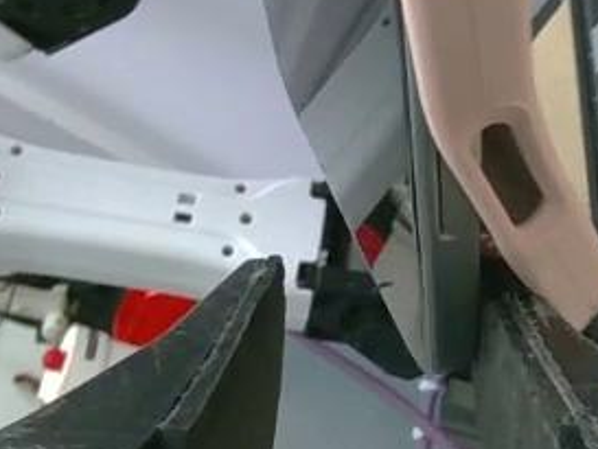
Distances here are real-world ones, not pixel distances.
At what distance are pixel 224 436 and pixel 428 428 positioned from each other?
1.690 feet

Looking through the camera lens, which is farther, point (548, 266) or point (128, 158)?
point (128, 158)

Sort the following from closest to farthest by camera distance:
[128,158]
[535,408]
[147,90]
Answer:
[535,408]
[147,90]
[128,158]

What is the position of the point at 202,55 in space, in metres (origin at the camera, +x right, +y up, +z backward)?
(-0.075, 0.133, -0.751)

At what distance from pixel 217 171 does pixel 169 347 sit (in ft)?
2.427

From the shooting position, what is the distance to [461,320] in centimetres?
12.6

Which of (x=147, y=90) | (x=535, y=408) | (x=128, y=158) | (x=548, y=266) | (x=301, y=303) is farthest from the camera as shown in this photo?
(x=128, y=158)

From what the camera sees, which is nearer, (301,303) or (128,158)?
(301,303)

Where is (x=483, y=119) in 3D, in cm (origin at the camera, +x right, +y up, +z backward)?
(1.8, 1.0, -9.1)

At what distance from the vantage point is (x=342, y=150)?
5.85 inches

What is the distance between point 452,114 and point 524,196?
2.0 cm

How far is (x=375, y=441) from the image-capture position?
666 mm

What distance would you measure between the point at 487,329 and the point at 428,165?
28 mm

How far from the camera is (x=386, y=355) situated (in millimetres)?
480

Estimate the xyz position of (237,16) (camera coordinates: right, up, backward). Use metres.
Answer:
(-0.046, 0.159, -0.723)

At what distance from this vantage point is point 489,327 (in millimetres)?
118

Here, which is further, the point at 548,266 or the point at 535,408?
the point at 548,266

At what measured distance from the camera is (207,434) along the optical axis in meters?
0.090

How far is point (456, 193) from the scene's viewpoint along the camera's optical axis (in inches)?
4.13

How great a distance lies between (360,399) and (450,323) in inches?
23.26

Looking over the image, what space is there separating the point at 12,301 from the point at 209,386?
163.3cm

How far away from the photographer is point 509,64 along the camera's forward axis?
0.085 meters

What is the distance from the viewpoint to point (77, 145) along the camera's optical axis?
32.58 inches
